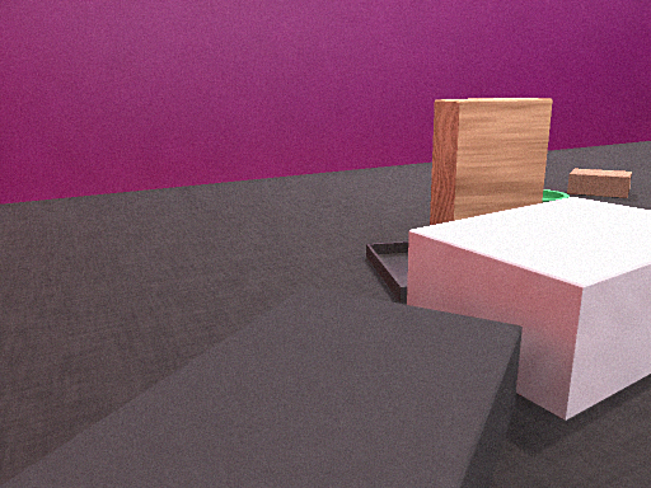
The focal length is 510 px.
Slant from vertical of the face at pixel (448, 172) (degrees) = 0
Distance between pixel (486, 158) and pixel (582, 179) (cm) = 29.0
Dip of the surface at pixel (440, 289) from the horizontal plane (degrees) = 90
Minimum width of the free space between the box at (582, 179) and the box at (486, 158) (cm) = 22.0
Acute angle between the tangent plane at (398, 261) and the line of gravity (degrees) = 90
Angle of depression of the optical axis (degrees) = 17
